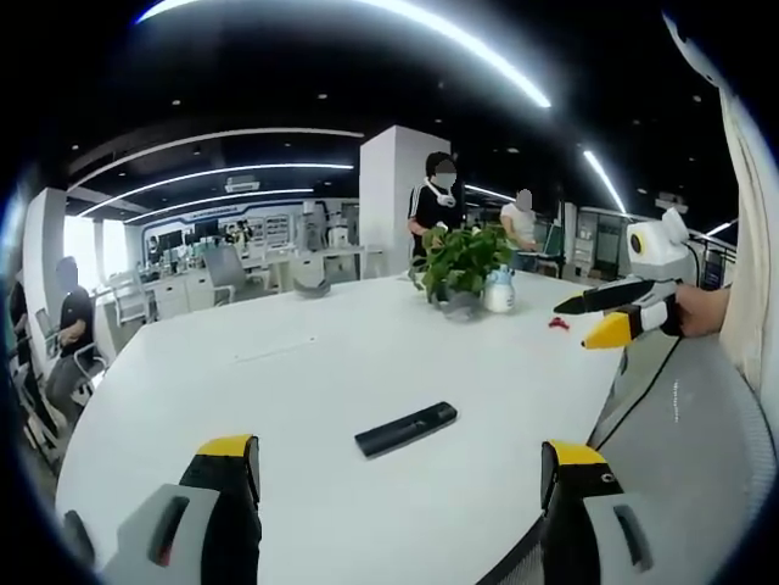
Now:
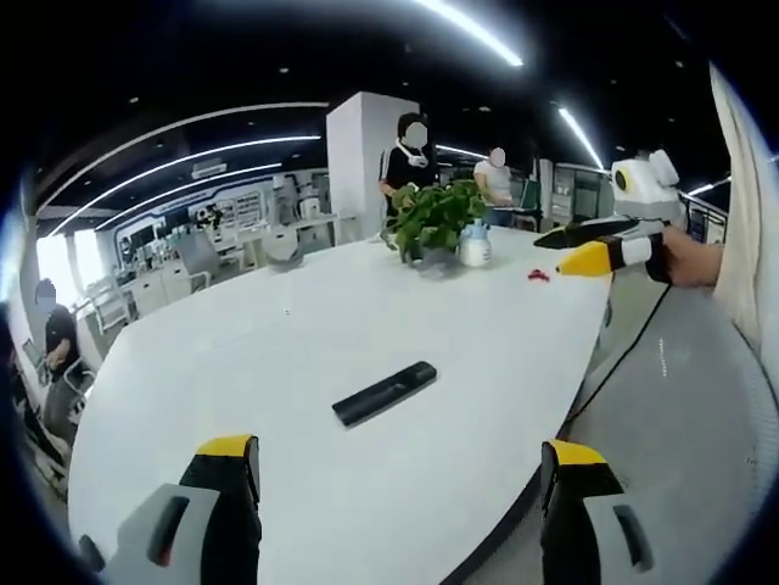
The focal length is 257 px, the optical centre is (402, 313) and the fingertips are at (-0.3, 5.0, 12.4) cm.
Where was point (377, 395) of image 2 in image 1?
[399, 430]
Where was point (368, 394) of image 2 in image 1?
[390, 428]
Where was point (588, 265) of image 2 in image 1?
[611, 338]
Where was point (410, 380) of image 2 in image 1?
[432, 419]
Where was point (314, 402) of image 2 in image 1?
[336, 431]
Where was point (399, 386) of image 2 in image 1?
[421, 424]
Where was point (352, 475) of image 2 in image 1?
[369, 504]
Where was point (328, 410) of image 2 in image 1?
[349, 439]
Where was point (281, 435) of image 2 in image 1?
[299, 457]
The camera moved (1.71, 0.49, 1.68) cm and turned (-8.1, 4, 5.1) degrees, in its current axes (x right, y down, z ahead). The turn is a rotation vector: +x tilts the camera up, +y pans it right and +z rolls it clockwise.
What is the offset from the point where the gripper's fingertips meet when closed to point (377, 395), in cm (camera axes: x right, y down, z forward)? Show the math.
Match in image 1: (399, 430)
Lens distortion: too large to triangulate
Depth by eye ≈ 32.2 cm
Right of the camera ≈ -3.3 cm
Down from the camera ≈ 10.7 cm
From the fingertips = (right, down, depth) − fingertips = (-3.3, 10.7, 32.2) − (-0.3, 5.0, 12.4) = (-3.0, 5.7, 19.8) cm
Between the fingers? no
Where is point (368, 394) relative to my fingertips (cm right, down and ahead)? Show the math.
Match in image 1: (390, 428)
Lens distortion: too large to triangulate
Depth by eye ≈ 32.4 cm
Right of the camera ≈ -4.5 cm
Down from the camera ≈ 10.5 cm
From the fingertips = (right, down, depth) − fingertips = (-4.5, 10.5, 32.4) − (-0.3, 5.0, 12.4) = (-4.2, 5.5, 20.0) cm
Between the fingers? no
